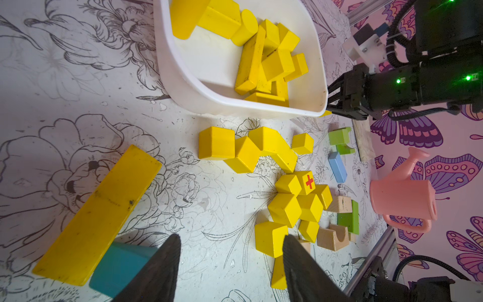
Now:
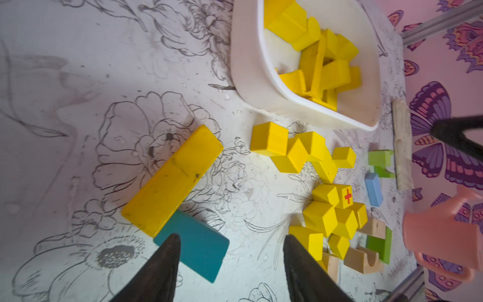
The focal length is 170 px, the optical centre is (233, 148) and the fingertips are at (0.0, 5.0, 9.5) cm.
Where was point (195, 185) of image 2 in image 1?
[133, 212]
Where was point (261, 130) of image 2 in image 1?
[205, 137]
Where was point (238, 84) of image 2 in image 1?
[171, 93]
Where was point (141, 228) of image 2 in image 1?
[63, 280]
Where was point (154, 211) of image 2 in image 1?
[78, 257]
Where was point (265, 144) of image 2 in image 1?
[209, 151]
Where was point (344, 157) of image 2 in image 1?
[302, 144]
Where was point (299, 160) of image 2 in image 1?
[251, 159]
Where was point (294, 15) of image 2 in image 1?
[224, 10]
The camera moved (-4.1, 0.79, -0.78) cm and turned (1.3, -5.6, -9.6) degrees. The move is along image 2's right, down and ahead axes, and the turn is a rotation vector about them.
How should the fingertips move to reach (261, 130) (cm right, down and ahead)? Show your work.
Match in image 1: (205, 137)
Lens distortion: small
Corrected for the turn = (205, 137) rotated by (-1.3, 5.6, 9.6) degrees = (224, 138)
Parallax in x = 224 - 261 = -37 px
Pixels from centre = 224 - 233 = -9 px
Depth = (focal length × move right - pixels from centre × move ahead) / parallax = (170 × (-4.1) - (-9) × (-0.78)) / (-37) = (-697 - 7.02) / (-37) = -704.02 / (-37) = 19.0 cm
Right of the camera ≈ 3.2 cm
Down from the camera ≈ -1.8 cm
From the fingertips = (right, down, depth) - fingertips = (3.2, -1.8, 19.0) - (0.0, 5.0, 9.5) = (3.2, -6.8, 9.5) cm
Is that point where the fingertips would close? no
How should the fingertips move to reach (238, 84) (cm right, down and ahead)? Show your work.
Match in image 1: (171, 93)
Lens distortion: small
Corrected for the turn = (171, 93) rotated by (-1.3, 5.6, 9.6) degrees = (199, 91)
Parallax in x = 199 - 238 = -39 px
Pixels from centre = 199 - 233 = -34 px
Depth = (focal length × move right - pixels from centre × move ahead) / parallax = (170 × (-4.1) - (-34) × (-0.78)) / (-39) = (-697 - 26.52) / (-39) = -723.52 / (-39) = 18.6 cm
Right of the camera ≈ 0.6 cm
Down from the camera ≈ -6.5 cm
From the fingertips = (right, down, depth) - fingertips = (0.6, -6.5, 18.6) - (0.0, 5.0, 9.5) = (0.6, -11.5, 9.1) cm
Is that point where the fingertips would close? no
